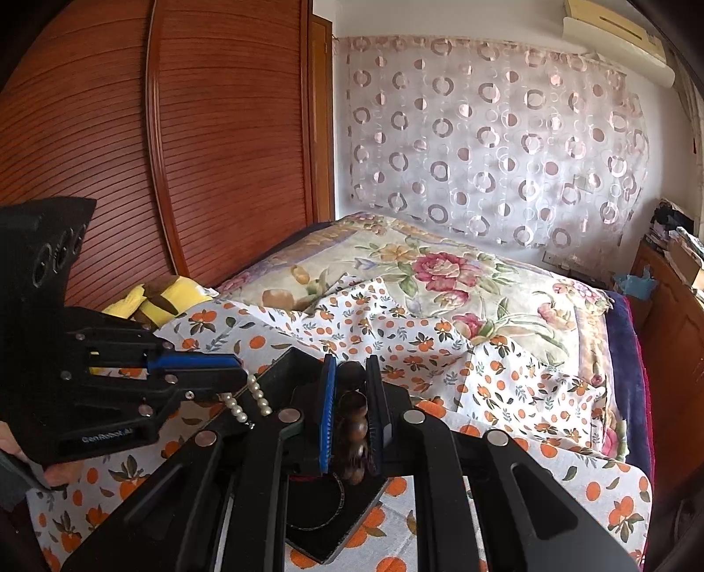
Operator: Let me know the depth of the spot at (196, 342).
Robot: 31.7 cm or so.
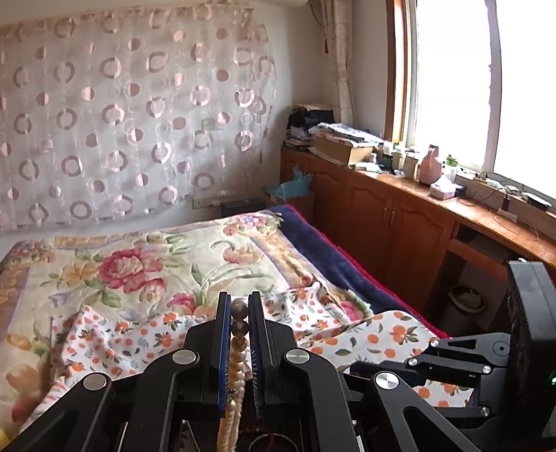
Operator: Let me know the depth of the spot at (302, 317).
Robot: 86.1 cm or so.
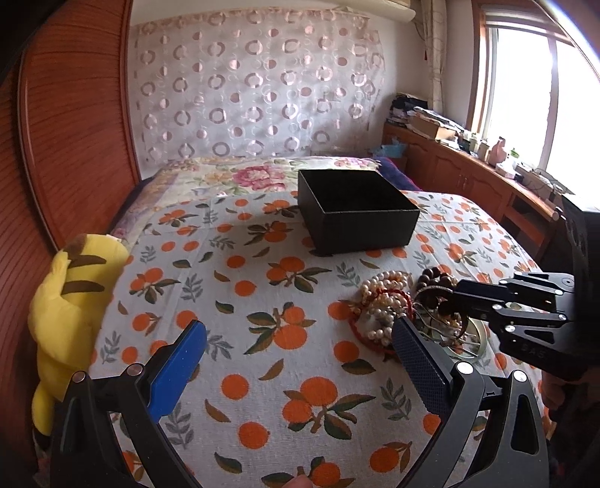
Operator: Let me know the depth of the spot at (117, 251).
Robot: 39.0 cm or so.
